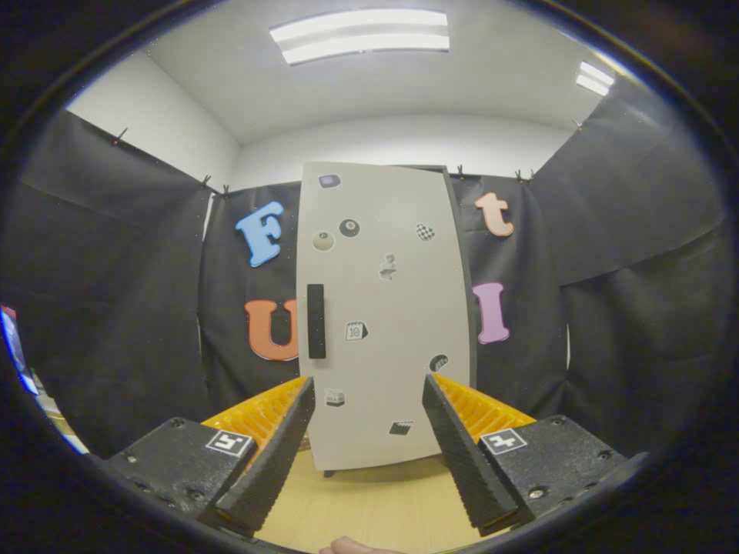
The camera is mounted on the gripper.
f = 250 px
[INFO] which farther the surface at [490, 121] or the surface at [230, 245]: surface at [490, 121]
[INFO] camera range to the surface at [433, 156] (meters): 1.55
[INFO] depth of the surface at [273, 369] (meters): 1.02
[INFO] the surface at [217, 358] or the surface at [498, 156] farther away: surface at [498, 156]
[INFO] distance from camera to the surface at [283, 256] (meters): 1.18
